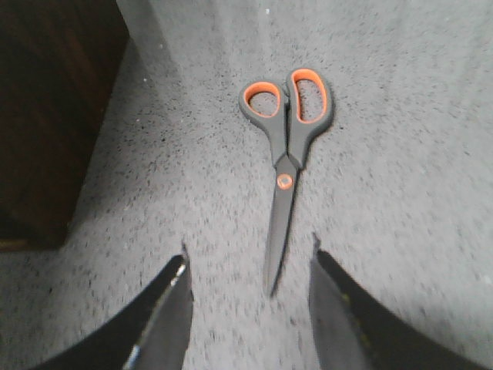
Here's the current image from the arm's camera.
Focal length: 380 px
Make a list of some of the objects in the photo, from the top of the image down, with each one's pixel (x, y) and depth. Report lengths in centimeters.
1. dark brown wooden box: [60, 60], 27.9 cm
2. gray and orange scissors: [290, 136], 29.1 cm

